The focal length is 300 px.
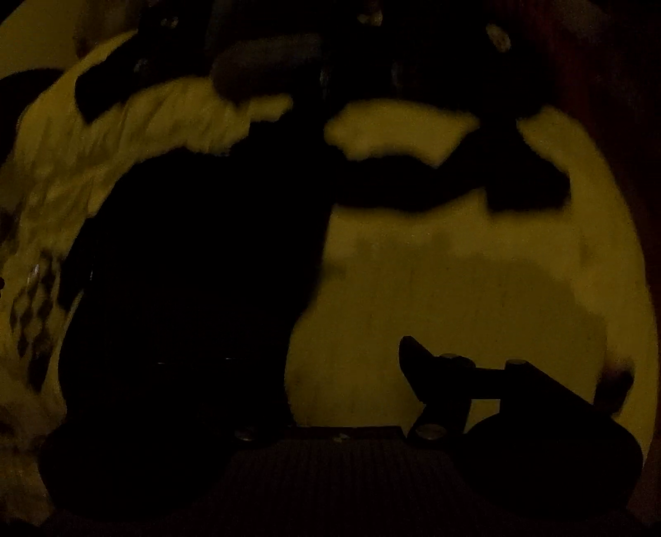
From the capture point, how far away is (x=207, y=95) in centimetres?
55.0

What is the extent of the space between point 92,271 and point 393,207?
1.780 ft

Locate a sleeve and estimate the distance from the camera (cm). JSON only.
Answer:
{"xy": [412, 182], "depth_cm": 35.5}

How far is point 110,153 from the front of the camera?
0.540 m

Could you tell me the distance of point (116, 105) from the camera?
1.699ft

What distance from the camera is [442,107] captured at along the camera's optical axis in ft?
1.259

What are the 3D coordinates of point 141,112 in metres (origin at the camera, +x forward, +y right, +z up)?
(0.537, -0.443, 0.355)

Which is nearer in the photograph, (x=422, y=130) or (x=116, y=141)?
(x=422, y=130)

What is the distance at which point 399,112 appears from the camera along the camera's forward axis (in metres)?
0.403

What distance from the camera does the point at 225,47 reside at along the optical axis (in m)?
0.498

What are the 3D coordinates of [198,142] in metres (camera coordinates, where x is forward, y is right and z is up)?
(0.533, -0.273, 0.247)

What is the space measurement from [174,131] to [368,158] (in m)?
0.433

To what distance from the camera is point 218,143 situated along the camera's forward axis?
53.1 cm

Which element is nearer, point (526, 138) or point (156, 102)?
point (526, 138)

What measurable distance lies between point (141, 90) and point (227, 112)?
0.821 ft

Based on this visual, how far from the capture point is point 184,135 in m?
0.538

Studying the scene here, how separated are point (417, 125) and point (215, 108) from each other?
0.412 metres

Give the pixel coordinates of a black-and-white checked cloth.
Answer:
(33, 314)
